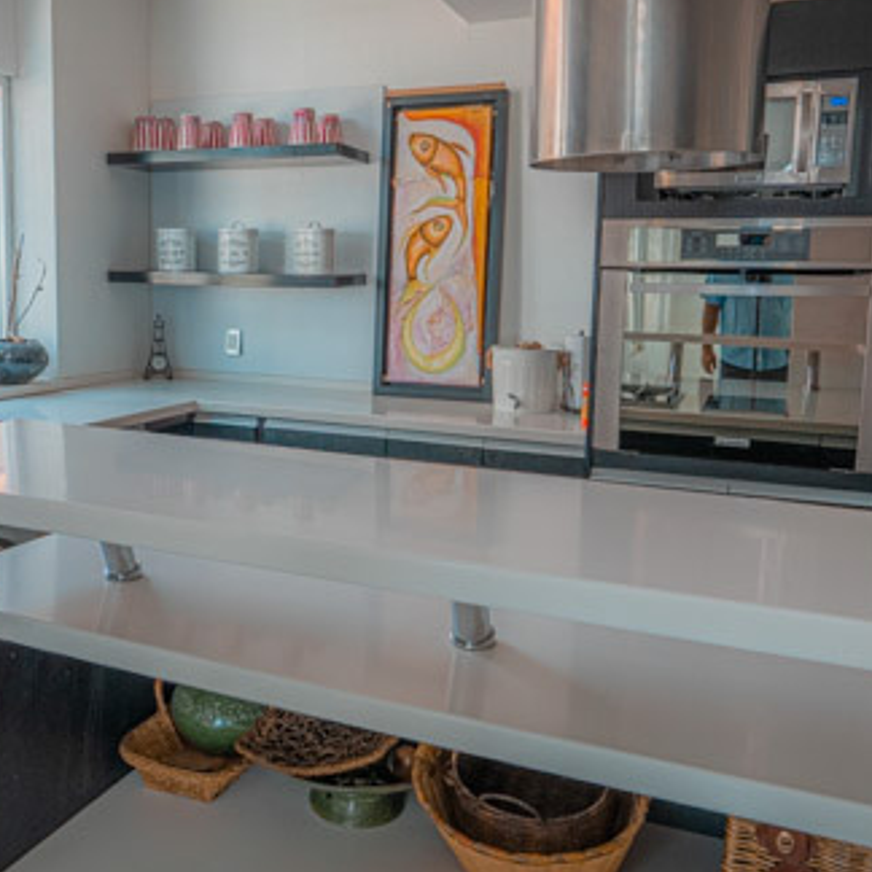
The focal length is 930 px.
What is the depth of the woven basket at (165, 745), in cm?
141.5
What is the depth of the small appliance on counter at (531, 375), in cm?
326.6
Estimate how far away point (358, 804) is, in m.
1.30
